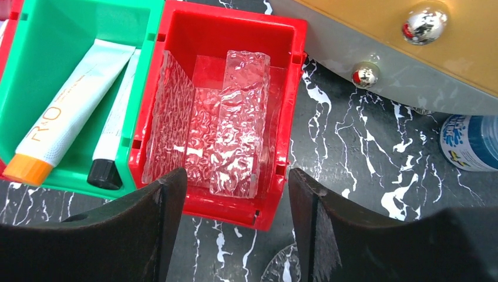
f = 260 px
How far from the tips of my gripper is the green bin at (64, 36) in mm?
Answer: Approximately 233 mm.
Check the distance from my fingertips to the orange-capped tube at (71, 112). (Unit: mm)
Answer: 183 mm, roughly.
